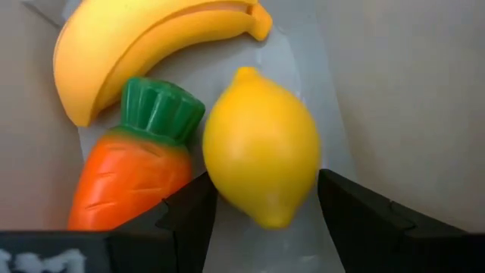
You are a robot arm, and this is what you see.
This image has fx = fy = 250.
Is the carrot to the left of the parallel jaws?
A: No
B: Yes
B
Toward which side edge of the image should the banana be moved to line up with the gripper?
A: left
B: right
B
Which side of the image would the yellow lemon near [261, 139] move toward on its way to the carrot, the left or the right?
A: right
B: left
B
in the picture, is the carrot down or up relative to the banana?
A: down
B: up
A
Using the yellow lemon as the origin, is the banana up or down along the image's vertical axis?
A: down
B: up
B
